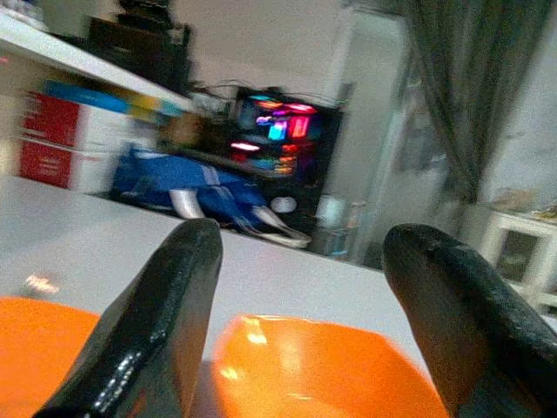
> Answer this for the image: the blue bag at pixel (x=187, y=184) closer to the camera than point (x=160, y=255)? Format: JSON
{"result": false}
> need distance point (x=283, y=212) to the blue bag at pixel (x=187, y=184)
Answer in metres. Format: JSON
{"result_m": 0.310}
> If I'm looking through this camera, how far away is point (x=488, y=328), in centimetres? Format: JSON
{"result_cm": 6.0}
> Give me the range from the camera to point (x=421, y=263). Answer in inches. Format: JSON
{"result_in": 3.2}
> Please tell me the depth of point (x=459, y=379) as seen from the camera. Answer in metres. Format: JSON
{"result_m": 0.069}
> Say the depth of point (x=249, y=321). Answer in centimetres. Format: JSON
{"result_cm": 30.9}
